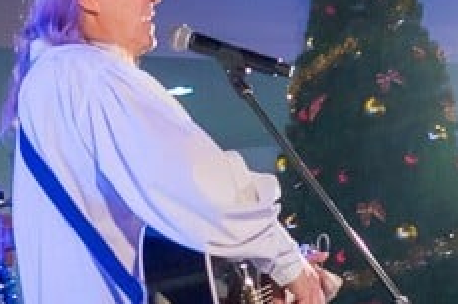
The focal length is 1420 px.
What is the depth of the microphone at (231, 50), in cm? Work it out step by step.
Edge pixels: (173, 34), (289, 76)
Real size across the view ~ 26.1 cm
Size in pixels = sqrt((289 - 173)**2 + (76 - 34)**2) = 123 px
Depth = focal length * real size / size in pixels = 1420 * 26.1 / 123 = 301.3 cm
